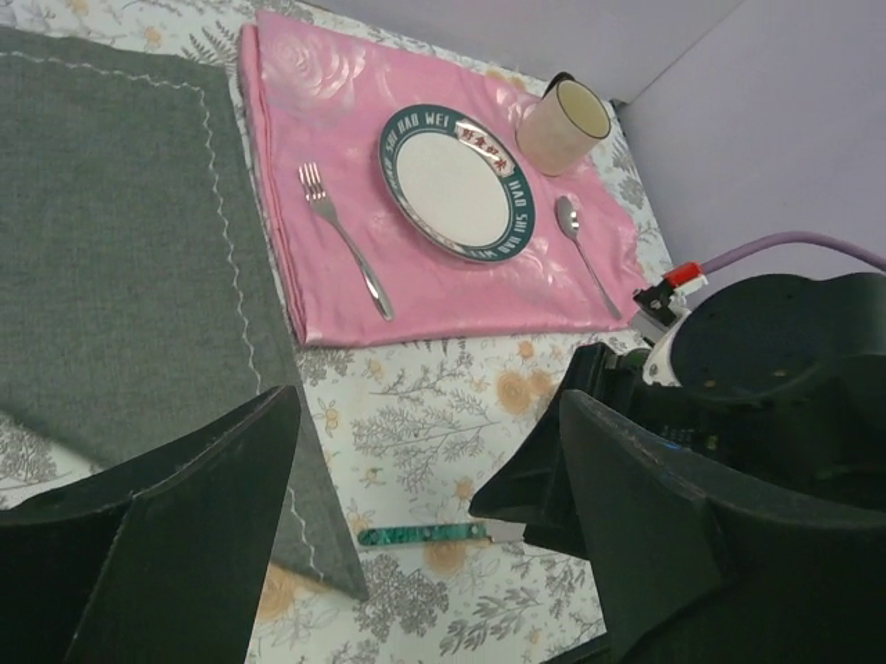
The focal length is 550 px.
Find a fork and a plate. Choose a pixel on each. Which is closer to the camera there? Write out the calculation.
Fork: pixel (319, 199), depth ≈ 50.8 cm
Plate: pixel (450, 173), depth ≈ 60.9 cm
Comparison: 50.8 < 60.9
Closer to the camera: fork
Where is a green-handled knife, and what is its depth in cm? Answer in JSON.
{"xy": [450, 529], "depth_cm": 45.2}
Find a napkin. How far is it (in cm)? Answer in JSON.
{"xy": [324, 89], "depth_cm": 56.1}
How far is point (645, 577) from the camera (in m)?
0.09
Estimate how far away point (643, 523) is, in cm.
9.2
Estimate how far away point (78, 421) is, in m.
0.34
